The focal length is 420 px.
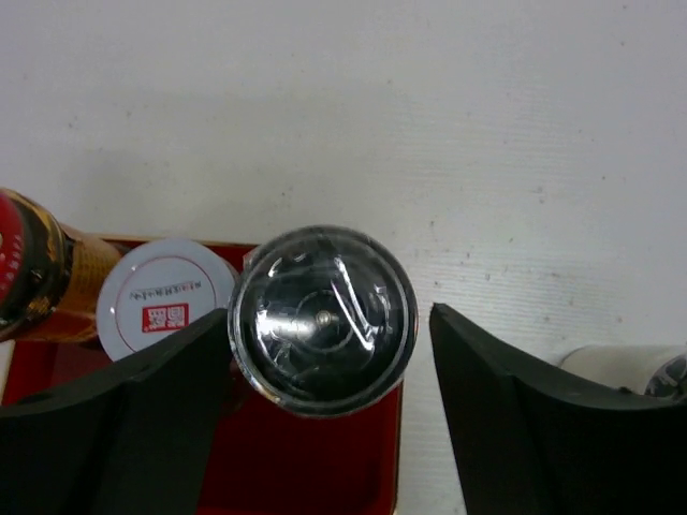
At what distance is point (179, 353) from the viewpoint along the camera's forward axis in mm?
102

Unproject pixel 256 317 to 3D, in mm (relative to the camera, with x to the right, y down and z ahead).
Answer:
(-29, 18, 139)

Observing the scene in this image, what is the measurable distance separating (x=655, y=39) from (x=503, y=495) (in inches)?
14.40

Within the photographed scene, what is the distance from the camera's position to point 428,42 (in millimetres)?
313

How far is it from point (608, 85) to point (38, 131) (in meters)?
0.418

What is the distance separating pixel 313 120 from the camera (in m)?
0.302

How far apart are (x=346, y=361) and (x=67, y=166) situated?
0.920 ft

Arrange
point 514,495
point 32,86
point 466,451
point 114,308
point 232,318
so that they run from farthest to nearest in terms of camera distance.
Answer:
point 32,86
point 114,308
point 232,318
point 466,451
point 514,495

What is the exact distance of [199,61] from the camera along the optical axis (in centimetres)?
31.7

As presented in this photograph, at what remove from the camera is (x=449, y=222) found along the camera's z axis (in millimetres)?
283

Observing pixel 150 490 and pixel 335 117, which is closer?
pixel 150 490

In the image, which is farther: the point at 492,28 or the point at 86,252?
the point at 492,28

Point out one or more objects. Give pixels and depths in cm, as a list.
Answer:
- grey-lidded pale shaker (323, 320): 13.7 cm

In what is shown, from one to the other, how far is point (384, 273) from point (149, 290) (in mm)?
105

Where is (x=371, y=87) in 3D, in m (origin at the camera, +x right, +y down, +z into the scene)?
(0.019, -0.127, 0.306)

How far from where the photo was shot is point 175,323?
17.6 cm

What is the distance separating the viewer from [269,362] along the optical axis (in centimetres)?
13.6

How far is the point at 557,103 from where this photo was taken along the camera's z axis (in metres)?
0.299
